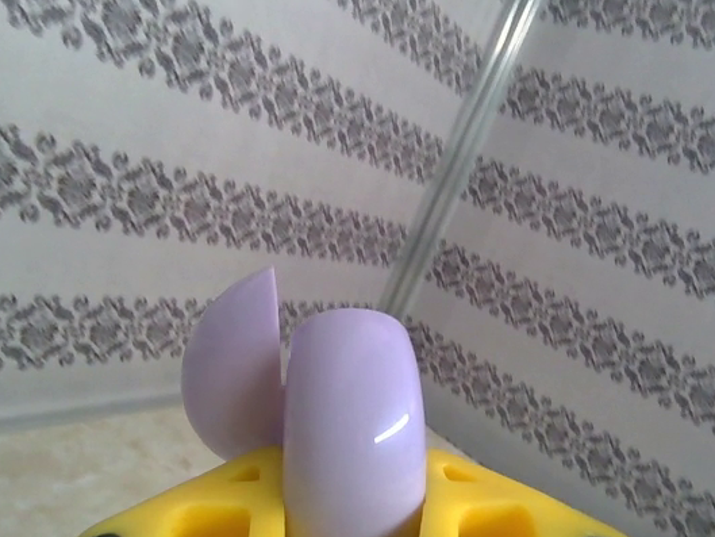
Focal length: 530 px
**Who is nearer to the camera, the case located at <349, 444> or the spot at pixel <58, 375>? Tell me briefly.**
Closer: the case located at <349, 444>

**What distance separates the spot at pixel <521, 81> from the camera? Answer in a sentence.**
The depth is 76.6 cm.

**The spot at pixel <112, 355> or the spot at pixel <129, 480>: which one is farther away from the camera? Answer in a sentence.**
My answer is the spot at pixel <112, 355>.

**the depth at the spot at pixel <348, 73>? Tell me briefly.**
59.4 cm.

**How far is the case located at <349, 444> located from the spot at pixel <138, 87>? Tell me briefly.**
About 43.5 cm.

**Nearer to camera: the spot at pixel <138, 87>, or the spot at pixel <711, 428>? Answer in a sentence.**
That would be the spot at pixel <138, 87>.

**How far is the spot at pixel <521, 81> to the spot at pixel <129, 480>? Answer in a sentence.**
The distance is about 69.7 cm.

**Can you estimate how far the spot at pixel <711, 428> is from the spot at pixel <112, 355>? Answer in a sentence.**
I'd say 66.0 cm.

